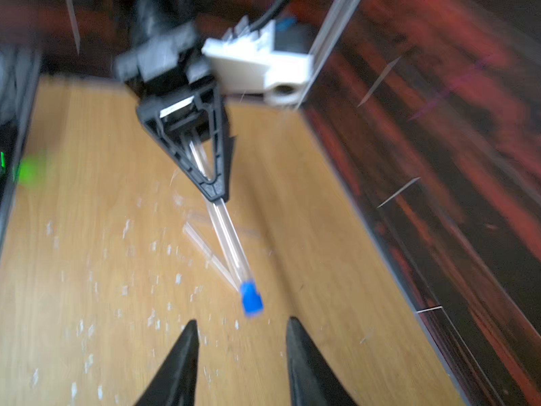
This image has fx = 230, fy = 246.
The side offset from the fingertips to the blue stopper at [252, 300] works out to 10 mm right.
The fingertips would draw level with the blue stopper at [252, 300] after a forward move of 58 mm.
